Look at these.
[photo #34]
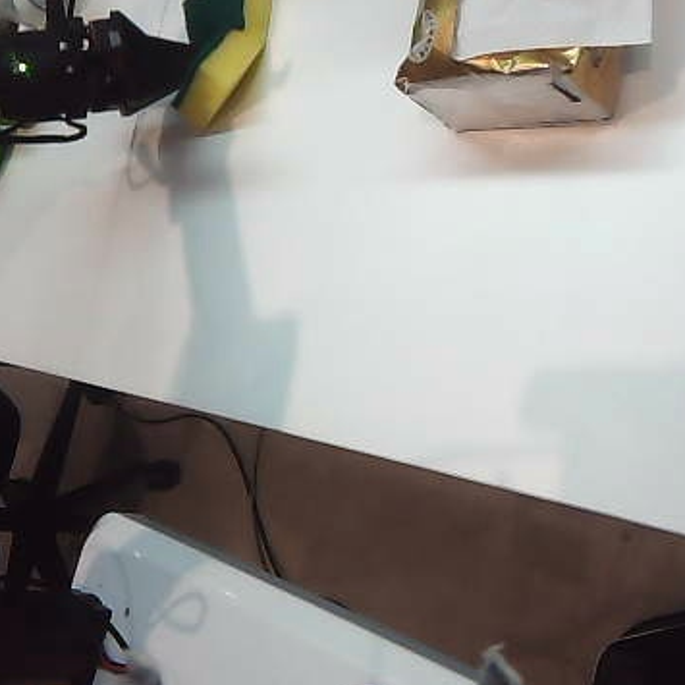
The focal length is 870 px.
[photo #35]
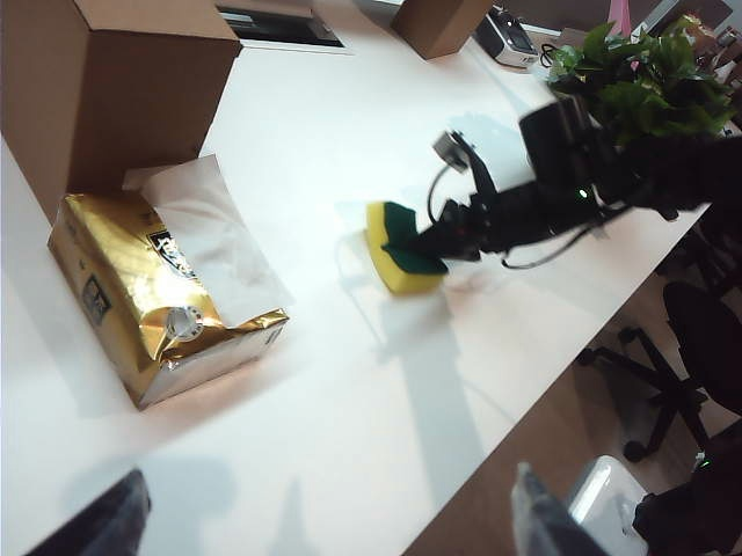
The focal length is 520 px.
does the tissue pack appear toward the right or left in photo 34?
right
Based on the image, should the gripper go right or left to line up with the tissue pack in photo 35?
left
